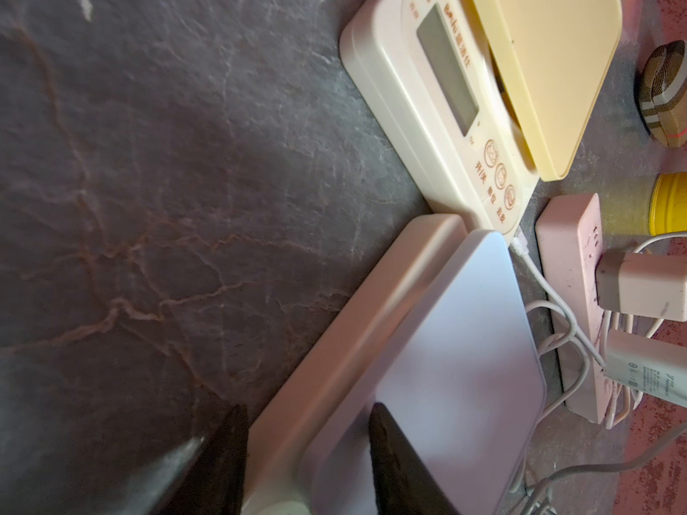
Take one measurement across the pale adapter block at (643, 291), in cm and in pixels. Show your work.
Physical size ~ 4.3 cm
Edge pixels: (641, 315), (647, 254)
Size in pixels = sqrt((647 - 641)**2 + (315 - 254)**2) = 61 px
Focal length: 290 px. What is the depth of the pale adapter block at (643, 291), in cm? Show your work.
Distance = focal length * physical size / size in pixels = 290 * 4.3 / 61 = 20.4 cm
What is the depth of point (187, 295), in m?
0.090
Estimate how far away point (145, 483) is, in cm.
8.9
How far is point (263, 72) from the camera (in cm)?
9.6
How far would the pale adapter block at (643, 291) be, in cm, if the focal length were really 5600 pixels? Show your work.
Distance = focal length * physical size / size in pixels = 5600 * 4.3 / 61 = 394.8 cm
